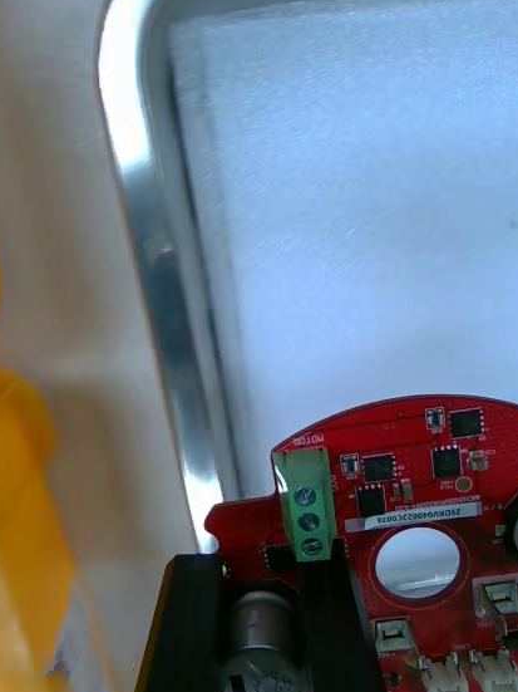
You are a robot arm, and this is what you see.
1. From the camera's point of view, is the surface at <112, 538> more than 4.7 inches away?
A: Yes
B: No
A
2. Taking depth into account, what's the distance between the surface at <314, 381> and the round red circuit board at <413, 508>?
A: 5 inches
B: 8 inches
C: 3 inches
C
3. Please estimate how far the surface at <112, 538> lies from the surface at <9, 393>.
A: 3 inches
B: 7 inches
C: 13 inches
A
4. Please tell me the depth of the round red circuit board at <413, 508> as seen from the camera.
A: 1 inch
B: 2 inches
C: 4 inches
C
